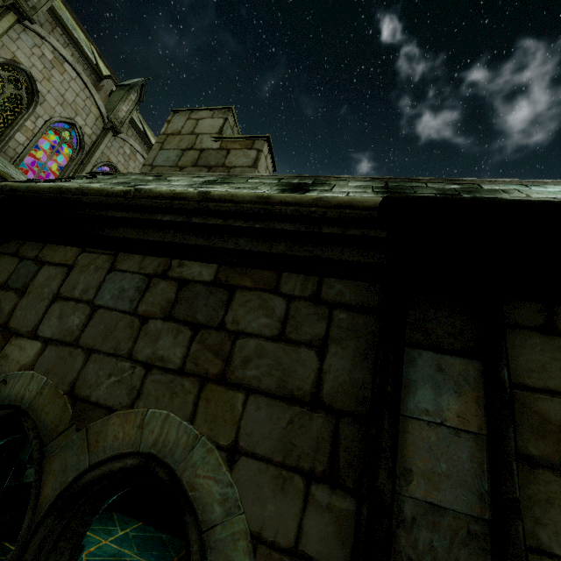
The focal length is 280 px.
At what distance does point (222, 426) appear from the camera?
1.48 metres

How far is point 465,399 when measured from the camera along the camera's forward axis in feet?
3.92

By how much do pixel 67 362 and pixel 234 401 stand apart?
3.90ft

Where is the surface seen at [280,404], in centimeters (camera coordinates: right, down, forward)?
(0, 65, 147)

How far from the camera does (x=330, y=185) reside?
331 cm

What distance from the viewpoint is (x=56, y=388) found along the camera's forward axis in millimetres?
1766

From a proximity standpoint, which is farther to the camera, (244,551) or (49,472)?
(49,472)

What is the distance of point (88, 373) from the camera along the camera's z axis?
5.81ft

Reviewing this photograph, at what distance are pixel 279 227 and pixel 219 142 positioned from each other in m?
3.95

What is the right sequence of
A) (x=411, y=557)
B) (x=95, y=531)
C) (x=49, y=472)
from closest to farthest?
1. (x=411, y=557)
2. (x=49, y=472)
3. (x=95, y=531)

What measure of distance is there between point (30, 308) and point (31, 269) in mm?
367

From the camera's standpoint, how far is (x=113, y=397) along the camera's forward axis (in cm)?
167

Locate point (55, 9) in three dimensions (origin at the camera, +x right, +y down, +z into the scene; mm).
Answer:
(-13902, -16775, 17344)

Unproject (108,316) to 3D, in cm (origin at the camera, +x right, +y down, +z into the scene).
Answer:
(-119, 24, 194)

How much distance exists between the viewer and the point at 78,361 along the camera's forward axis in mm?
1821

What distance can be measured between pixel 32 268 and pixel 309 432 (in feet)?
8.12

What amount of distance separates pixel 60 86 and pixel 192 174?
17.8 meters

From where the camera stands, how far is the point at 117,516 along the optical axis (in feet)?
20.7

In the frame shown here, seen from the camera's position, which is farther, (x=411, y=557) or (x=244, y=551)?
(x=244, y=551)

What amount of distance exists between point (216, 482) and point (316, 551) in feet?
1.72

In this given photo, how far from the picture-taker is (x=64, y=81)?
15.4 m

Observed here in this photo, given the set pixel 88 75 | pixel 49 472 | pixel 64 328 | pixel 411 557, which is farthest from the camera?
pixel 88 75

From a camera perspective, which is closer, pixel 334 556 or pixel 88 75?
pixel 334 556
